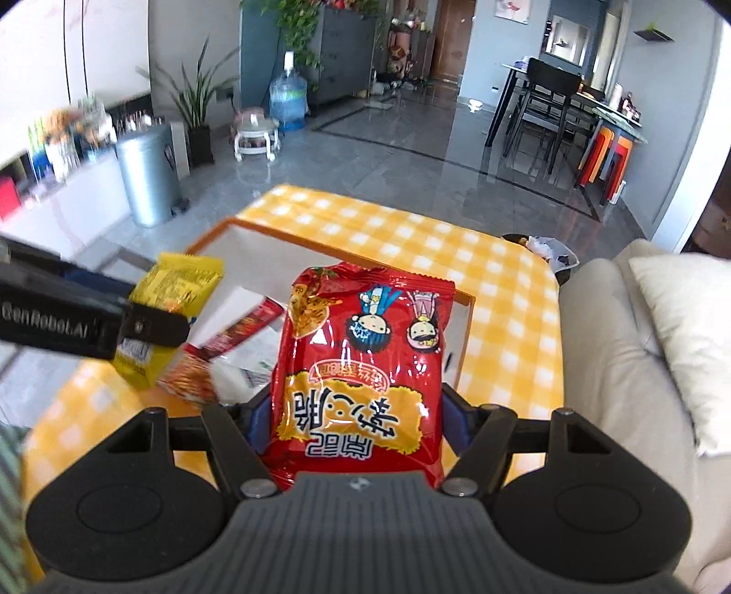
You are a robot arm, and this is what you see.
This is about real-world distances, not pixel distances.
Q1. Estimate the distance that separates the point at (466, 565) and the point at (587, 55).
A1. 5.2 m

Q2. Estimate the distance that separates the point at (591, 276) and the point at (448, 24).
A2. 5.3 m

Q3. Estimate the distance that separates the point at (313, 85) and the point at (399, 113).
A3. 1.0 m

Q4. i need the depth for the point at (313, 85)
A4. 2.2 m

